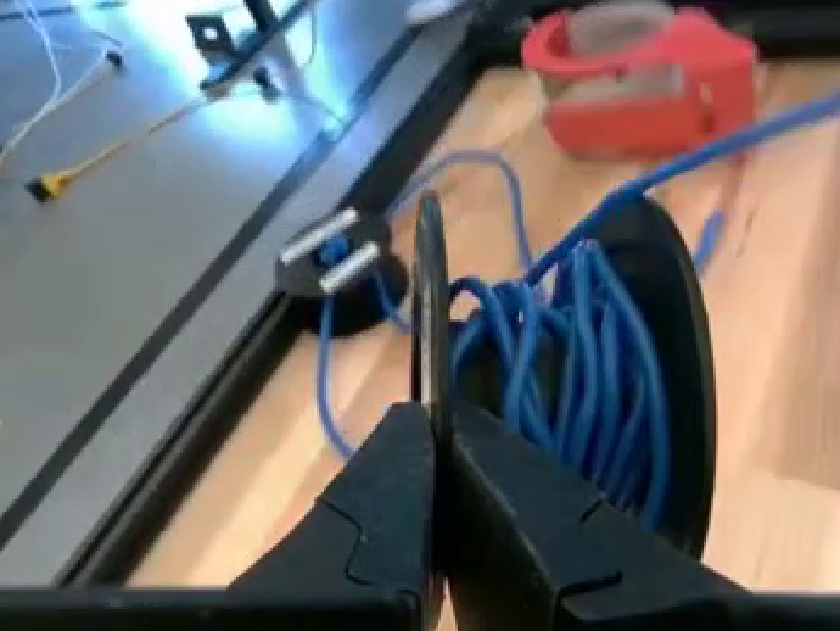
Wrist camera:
- open gripper how much for the red tape dispenser seen at (644, 66)?
(1) 2.8 centimeters (2) 4.4 centimeters (3) 6.8 centimeters (4) 10.7 centimeters
- 4
- Let me know the depth of the red tape dispenser seen at (644, 66).
(1) 74.0 centimeters (2) 22.4 centimeters (3) 40.7 centimeters
- 3
- How far does the small black spool seen at (303, 281) lie from the point of view of this shot?
(1) 42.1 centimeters (2) 62.2 centimeters (3) 28.5 centimeters (4) 19.3 centimeters
- 1
